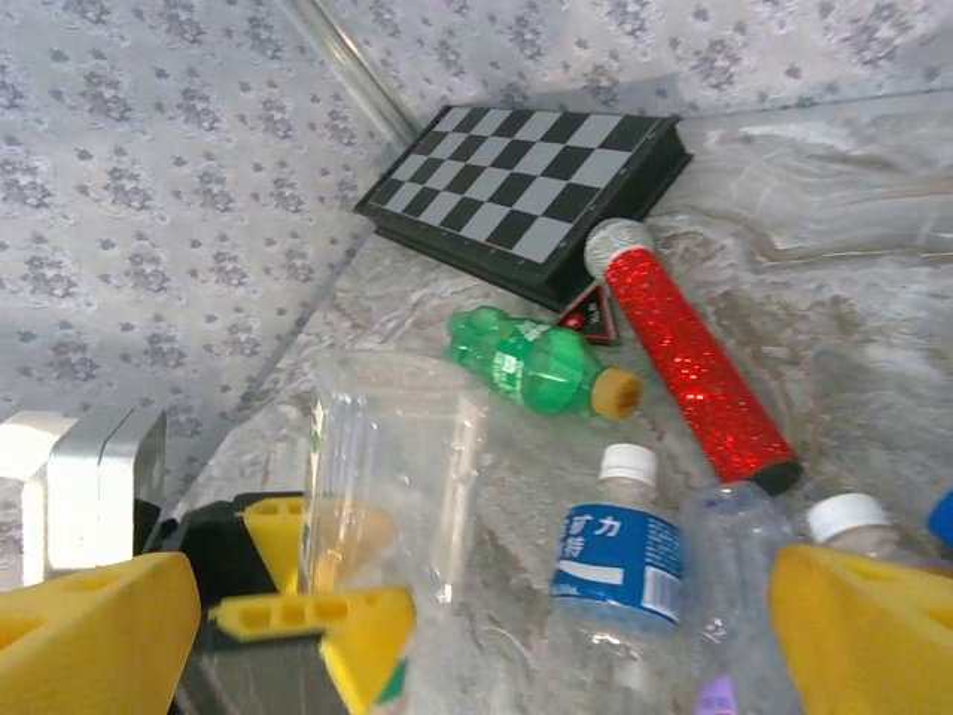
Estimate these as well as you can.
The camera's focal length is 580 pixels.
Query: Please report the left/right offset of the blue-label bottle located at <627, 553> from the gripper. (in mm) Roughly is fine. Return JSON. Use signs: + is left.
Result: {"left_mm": -70}
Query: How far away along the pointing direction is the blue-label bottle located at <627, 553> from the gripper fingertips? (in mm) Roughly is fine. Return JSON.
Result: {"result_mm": 140}
